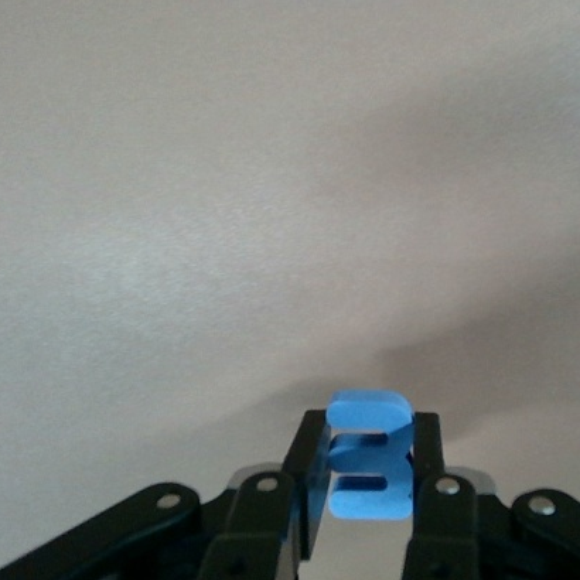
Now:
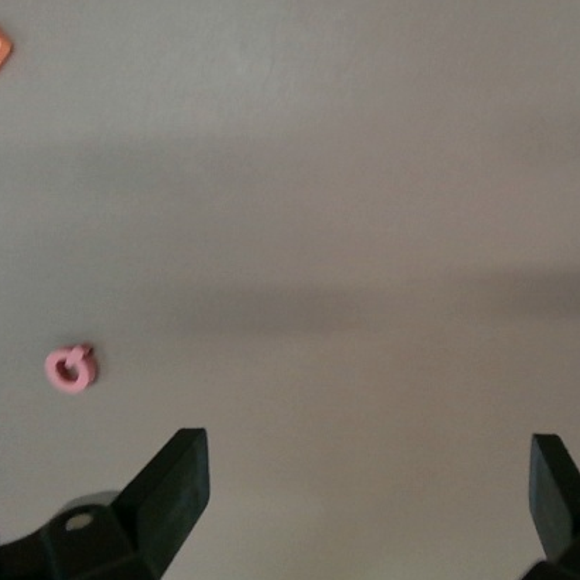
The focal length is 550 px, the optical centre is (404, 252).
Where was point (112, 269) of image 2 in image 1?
out of view
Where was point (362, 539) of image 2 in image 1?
out of view
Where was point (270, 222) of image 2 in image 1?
out of view
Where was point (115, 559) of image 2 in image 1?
on the gripper
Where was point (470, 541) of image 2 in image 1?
out of view
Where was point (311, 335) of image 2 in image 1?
out of view
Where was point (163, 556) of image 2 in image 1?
on the gripper
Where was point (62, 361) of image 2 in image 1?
out of view
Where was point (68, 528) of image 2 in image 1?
on the gripper
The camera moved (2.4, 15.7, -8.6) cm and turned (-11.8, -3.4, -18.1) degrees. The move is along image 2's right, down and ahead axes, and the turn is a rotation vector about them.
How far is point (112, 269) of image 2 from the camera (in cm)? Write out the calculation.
Same point in image 1: out of view, so can't triangulate
Depth by eye ≈ 35.6 cm
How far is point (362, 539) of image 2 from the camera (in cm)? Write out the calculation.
Same point in image 1: out of view, so can't triangulate
Depth by eye ≈ 39.4 cm
